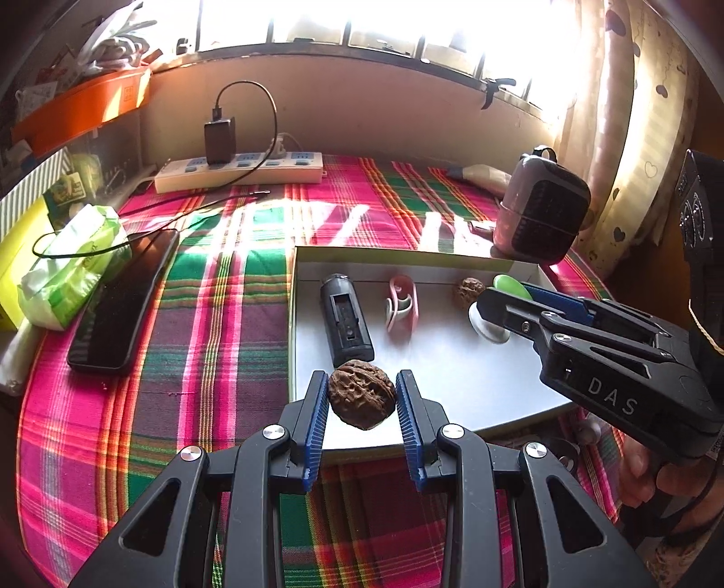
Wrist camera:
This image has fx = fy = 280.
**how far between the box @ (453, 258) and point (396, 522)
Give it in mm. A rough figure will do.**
200 mm or so.

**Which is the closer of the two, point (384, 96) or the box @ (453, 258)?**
Looks like the box @ (453, 258).

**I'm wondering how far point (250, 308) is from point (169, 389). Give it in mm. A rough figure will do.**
Close to 85 mm.

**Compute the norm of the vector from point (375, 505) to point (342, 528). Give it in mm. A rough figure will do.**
That's roughly 22 mm.

